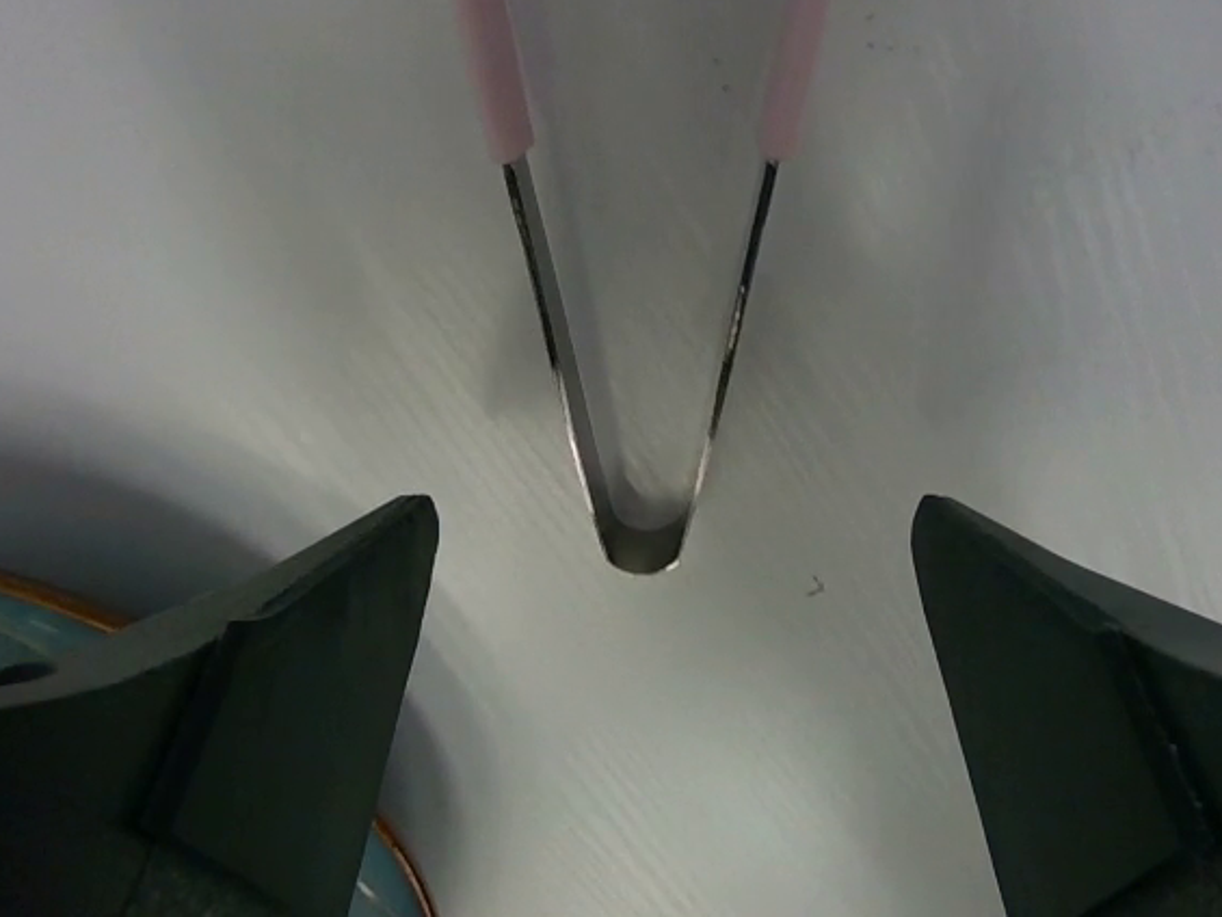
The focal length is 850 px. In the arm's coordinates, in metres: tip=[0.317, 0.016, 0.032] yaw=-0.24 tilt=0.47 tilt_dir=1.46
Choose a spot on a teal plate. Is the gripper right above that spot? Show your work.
Teal plate: pixel (31, 623)
Going straight down, the gripper lands at: (680, 456)
Offset right in the image ≈ -0.130 m
Offset up in the image ≈ -0.029 m
Image right, in the arm's axes = (cos(yaw), sin(yaw)) = (cos(-0.24), sin(-0.24)) = (0.971, -0.238)
Image up, in the arm's axes = (-sin(yaw), cos(yaw)) = (0.238, 0.971)
Move = offset right × image right + offset up × image up = -0.130 × (0.971, -0.238) + (-0.029) × (0.238, 0.971) = (-0.133, 0.003) m
New position = tip + move = (0.317, 0.016) + (-0.133, 0.003) = (0.184, 0.019) m
Distance to move = √((-0.133)² + 0.003²) = 0.133 m
Lined up (within 0.02 m)? 0.133 ≥ 0.02, so no
